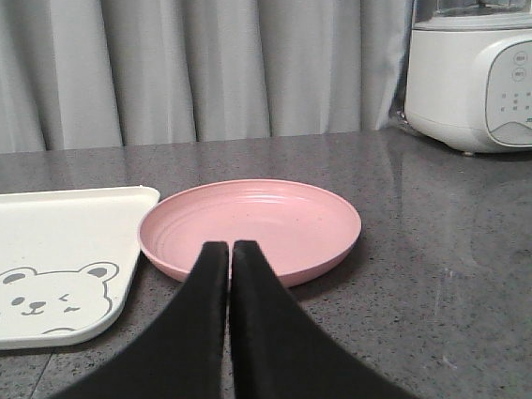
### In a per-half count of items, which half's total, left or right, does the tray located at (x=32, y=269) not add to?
right

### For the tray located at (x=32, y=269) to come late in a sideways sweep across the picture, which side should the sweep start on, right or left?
right

